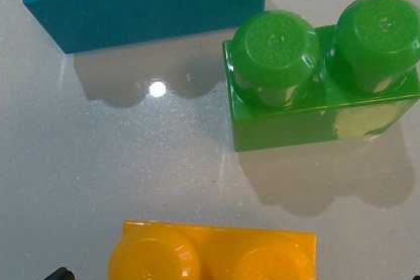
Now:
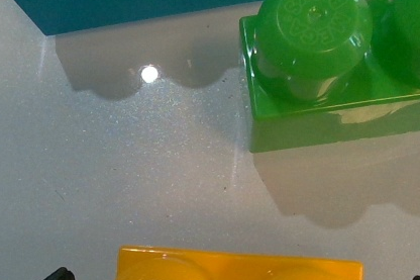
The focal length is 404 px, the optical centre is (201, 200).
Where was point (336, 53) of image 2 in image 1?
[291, 69]
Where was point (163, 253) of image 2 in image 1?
[157, 225]
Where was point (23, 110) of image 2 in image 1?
[45, 116]
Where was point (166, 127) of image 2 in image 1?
[165, 131]
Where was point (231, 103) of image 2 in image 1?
[220, 111]
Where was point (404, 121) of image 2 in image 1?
[360, 125]
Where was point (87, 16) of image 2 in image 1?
[100, 38]
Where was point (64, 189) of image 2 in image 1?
[78, 182]
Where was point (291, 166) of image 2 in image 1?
[270, 163]
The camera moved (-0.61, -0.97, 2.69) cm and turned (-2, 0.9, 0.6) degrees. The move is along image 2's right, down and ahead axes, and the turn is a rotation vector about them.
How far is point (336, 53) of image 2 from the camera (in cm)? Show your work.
In image 1: (291, 69)
Lens distortion: small
Without the rotation = (291, 69) rotated by (2, -0.9, -0.6) degrees = (284, 53)
Disparity in x = 284 - 336 = -52 px
Pixels from centre = 284 - 201 = 83 px
Depth = (focal length * move right - pixels from centre * move ahead) / disparity = (404 * (-0.61) - 83 * 2.69) / (-52) = (-246.44 - 223.27) / (-52) = -469.71 / (-52) = 9.0 cm
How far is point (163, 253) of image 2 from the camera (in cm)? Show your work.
In image 1: (157, 225)
Lens distortion: small
Without the rotation = (157, 225) rotated by (2, -0.9, -0.6) degrees = (151, 211)
Disparity in y = 211 - 253 = -42 px
Pixels from centre = 211 - 200 = 11 px
Depth = (focal length * move down - pixels from centre * move ahead) / disparity = (404 * (-0.97) - 11 * 2.69) / (-42) = (-391.88 - 29.59) / (-42) = -421.47 / (-42) = 10.0 cm
